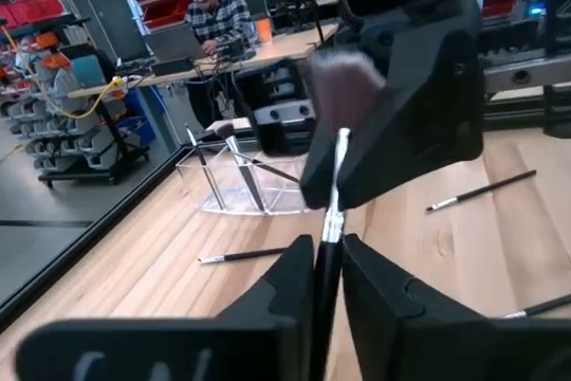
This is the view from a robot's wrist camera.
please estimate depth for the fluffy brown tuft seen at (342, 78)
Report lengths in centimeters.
Around 13.6 centimeters

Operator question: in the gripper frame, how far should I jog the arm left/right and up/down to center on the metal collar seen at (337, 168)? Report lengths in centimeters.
0.3 centimeters right, then 2.4 centimeters up

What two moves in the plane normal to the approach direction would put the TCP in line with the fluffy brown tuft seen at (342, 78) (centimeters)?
0.8 centimeters right, then 5.2 centimeters up

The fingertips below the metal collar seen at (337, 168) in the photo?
Yes

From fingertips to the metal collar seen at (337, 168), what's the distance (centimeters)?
Around 2.8 centimeters

